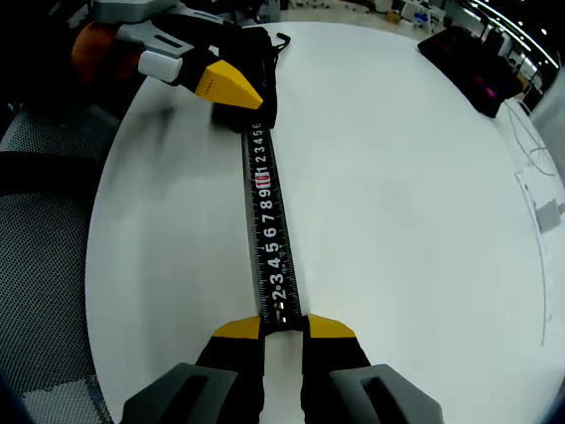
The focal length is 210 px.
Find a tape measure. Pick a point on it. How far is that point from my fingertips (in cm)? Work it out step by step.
Where the fingertips would meet: at (290, 309), depth ≈ 12.5 cm
Tape measure: at (272, 257), depth ≈ 11.9 cm
Ahead = object depth − fingertip depth = 11.9 − 12.5 = -0.6 cm
Right of the fingertips ≈ -1.1 cm
Down from the fingertips ≈ -3.6 cm
Straight-line distance = √(ahead² + right² + down²) = √((-0.6)² + (-1.1)² + (-3.6)²) = 3.8 cm
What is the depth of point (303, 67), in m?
0.234
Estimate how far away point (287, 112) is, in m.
0.198
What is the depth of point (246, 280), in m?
0.138
